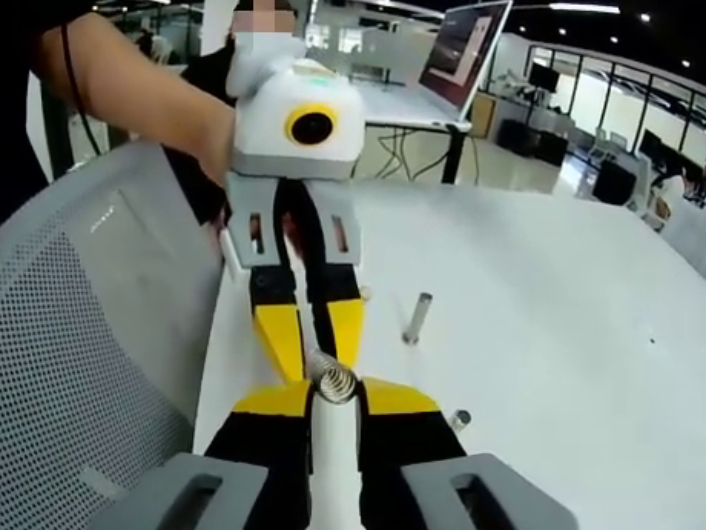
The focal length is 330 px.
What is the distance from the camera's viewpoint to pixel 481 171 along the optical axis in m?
3.410

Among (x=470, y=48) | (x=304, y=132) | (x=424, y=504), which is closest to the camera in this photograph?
(x=424, y=504)

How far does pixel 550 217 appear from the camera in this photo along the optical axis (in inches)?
24.91

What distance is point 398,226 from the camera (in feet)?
1.619

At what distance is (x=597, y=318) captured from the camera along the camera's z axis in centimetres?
36.8

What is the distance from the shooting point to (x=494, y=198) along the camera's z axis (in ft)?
2.153

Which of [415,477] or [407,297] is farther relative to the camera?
[407,297]

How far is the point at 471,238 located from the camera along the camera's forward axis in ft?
1.626

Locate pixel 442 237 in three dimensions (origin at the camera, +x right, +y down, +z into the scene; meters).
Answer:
(0.138, -0.041, 0.485)

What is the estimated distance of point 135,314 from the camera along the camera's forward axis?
0.706ft

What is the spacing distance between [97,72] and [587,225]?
0.934 meters

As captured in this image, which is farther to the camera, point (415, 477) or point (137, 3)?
point (137, 3)

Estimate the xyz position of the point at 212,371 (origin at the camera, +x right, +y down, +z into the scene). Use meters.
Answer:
(-0.118, 0.093, 0.249)

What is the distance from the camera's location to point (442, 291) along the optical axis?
381 mm

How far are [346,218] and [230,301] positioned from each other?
18.7 centimetres

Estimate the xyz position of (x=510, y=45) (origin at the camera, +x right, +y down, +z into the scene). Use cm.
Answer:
(301.0, -391.3, 445.0)

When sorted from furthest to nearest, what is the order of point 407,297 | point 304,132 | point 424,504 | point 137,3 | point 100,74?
point 137,3 > point 407,297 > point 100,74 > point 304,132 > point 424,504

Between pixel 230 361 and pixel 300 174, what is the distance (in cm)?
17.5

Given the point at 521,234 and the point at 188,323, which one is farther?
the point at 521,234

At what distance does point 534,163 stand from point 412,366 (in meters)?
5.129

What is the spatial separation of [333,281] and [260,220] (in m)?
0.053

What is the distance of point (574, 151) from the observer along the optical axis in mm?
4437

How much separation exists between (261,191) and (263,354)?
158mm
